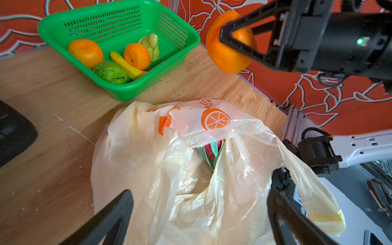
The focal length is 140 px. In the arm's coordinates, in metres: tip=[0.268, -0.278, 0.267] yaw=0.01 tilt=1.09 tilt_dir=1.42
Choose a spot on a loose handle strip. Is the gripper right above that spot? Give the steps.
Loose handle strip: pixel (307, 186)
Going straight down, the gripper lands at: (163, 212)
Offset right in the image ≈ 0.187 m
Offset up in the image ≈ 0.022 m
Image right, in the arm's axes = (cos(yaw), sin(yaw)) = (cos(0.01), sin(0.01)) = (1.000, 0.010)
Image up, in the arm's axes = (-sin(yaw), cos(yaw)) = (-0.010, 1.000)
Move = offset right × image right + offset up × image up = 0.187 × (1.000, 0.010) + 0.022 × (-0.010, 1.000) = (0.187, 0.024) m
New position = tip + move = (0.268, -0.278) + (0.187, 0.024) = (0.455, -0.254) m
Length of the move = √(0.187² + 0.024²) = 0.189 m
Lined up (within 0.02 m)? 0.189 ≥ 0.02, so no
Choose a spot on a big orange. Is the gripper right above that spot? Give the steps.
Big orange: pixel (224, 55)
Going straight down, the gripper lands at: (163, 212)
Offset right in the image ≈ 0.036 m
Offset up in the image ≈ 0.157 m
Image right, in the arm's axes = (cos(yaw), sin(yaw)) = (cos(0.01), sin(0.01)) = (1.000, 0.010)
Image up, in the arm's axes = (-sin(yaw), cos(yaw)) = (-0.010, 1.000)
Move = offset right × image right + offset up × image up = 0.036 × (1.000, 0.010) + 0.157 × (-0.010, 1.000) = (0.034, 0.157) m
New position = tip + move = (0.268, -0.278) + (0.034, 0.157) = (0.302, -0.121) m
Length of the move = √(0.034² + 0.157²) = 0.161 m
Lined up (within 0.02 m)? 0.161 ≥ 0.02, so no
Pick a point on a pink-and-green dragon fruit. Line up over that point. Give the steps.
Pink-and-green dragon fruit: pixel (212, 148)
Going straight down, the gripper lands at: (163, 212)
Offset right in the image ≈ 0.093 m
Offset up in the image ≈ 0.117 m
Image right, in the arm's axes = (cos(yaw), sin(yaw)) = (cos(0.01), sin(0.01)) = (1.000, 0.010)
Image up, in the arm's axes = (-sin(yaw), cos(yaw)) = (-0.010, 1.000)
Move = offset right × image right + offset up × image up = 0.093 × (1.000, 0.010) + 0.117 × (-0.010, 1.000) = (0.092, 0.118) m
New position = tip + move = (0.268, -0.278) + (0.092, 0.118) = (0.360, -0.160) m
Length of the move = √(0.092² + 0.118²) = 0.150 m
Lined up already (within 0.02 m)? 0.150 ≥ 0.02, so no
